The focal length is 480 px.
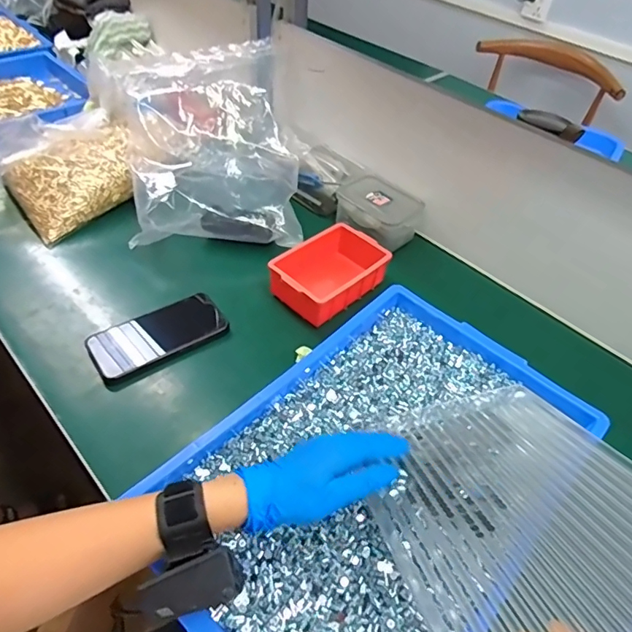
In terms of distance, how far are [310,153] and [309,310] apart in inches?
12.44

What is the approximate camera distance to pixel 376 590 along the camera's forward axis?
0.404 metres

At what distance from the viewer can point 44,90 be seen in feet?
3.295

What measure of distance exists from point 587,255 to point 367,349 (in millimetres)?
454

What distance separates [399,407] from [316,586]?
207mm

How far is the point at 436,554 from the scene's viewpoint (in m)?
0.355

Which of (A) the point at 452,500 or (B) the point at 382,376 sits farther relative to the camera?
(B) the point at 382,376

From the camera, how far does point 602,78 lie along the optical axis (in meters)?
1.552

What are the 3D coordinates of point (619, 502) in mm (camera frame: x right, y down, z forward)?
(258, 158, 407)

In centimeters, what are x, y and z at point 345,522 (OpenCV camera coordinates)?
(2.7, 19.2, 44.5)

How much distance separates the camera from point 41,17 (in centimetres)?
122.0

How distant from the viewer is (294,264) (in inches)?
26.58

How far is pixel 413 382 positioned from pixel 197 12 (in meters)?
0.964

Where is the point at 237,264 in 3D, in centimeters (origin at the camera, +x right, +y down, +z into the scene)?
(-12.8, -8.4, 78.1)

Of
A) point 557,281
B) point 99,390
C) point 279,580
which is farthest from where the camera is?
point 557,281

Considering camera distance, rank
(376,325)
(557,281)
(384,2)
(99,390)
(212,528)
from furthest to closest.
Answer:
(384,2) → (557,281) → (376,325) → (99,390) → (212,528)

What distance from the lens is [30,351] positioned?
588mm

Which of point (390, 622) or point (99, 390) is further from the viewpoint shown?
point (99, 390)

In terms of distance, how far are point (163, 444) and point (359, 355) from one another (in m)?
0.248

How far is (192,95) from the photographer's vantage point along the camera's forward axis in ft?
2.440

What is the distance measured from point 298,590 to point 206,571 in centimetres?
10.1

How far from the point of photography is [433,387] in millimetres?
565

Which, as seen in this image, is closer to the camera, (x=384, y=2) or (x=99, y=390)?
(x=99, y=390)
